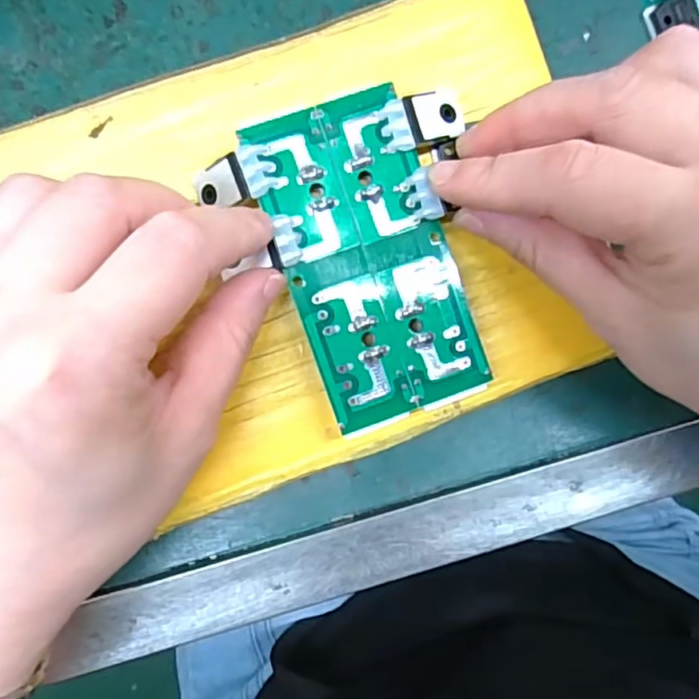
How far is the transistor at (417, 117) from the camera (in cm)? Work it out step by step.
Endpoints: (380, 137), (463, 118)
Real size: about 2.8 cm
Size in the image = sqrt((463 - 380)^2 + (137 - 118)^2) = 85 px
Focal length: about 630 px
Depth = focal length * real size / size in the image = 630 * 2.8 / 85 = 20.8 cm
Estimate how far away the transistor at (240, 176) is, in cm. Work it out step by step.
Endpoints: (198, 201), (276, 164)
Real size: about 2.7 cm
Size in the image = sqrt((276 - 198)^2 + (201 - 164)^2) = 86 px
Depth = focal length * real size / size in the image = 630 * 2.7 / 86 = 19.8 cm
